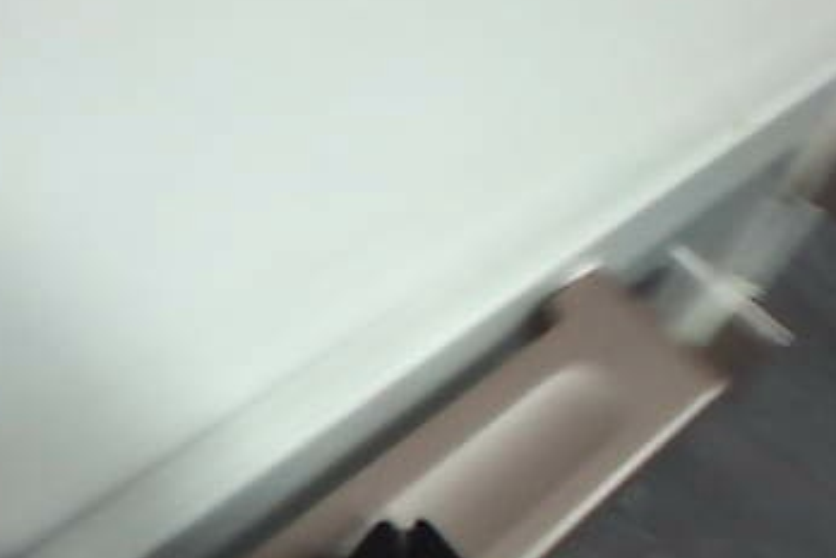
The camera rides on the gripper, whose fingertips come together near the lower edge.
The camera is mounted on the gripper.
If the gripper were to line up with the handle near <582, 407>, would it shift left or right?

right

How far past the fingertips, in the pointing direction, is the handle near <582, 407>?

0.024 m

